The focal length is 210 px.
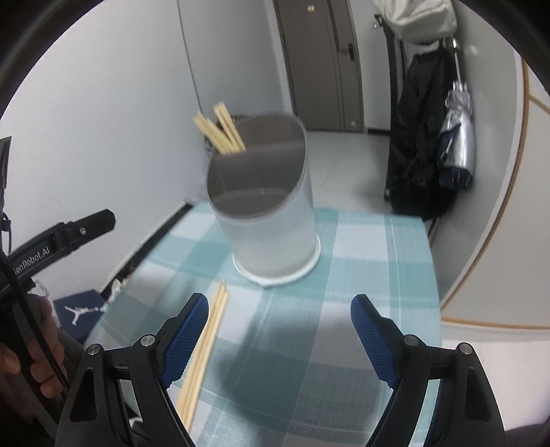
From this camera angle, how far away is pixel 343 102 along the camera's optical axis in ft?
6.443

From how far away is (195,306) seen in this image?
0.091 meters

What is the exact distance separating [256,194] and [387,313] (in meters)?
0.182

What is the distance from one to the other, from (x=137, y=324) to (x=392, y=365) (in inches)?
11.53

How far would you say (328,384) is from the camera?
0.153 meters

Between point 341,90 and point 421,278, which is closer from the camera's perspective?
point 421,278

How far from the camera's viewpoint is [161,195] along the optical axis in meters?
1.048

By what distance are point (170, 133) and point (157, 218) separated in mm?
495

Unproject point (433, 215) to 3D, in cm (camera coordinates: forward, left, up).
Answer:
(43.0, -38.4, 5.9)

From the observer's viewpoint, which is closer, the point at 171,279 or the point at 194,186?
the point at 171,279

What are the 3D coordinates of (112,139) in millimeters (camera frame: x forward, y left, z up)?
(675, 790, 463)

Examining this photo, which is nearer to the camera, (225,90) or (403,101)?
(403,101)

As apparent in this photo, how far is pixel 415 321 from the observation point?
0.583 ft

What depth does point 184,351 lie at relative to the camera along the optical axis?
0.073m

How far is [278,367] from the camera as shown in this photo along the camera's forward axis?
0.173 metres

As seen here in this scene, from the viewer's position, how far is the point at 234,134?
220 mm

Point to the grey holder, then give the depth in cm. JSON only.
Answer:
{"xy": [264, 213], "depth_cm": 17.9}

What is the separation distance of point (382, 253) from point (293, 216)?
0.477 feet
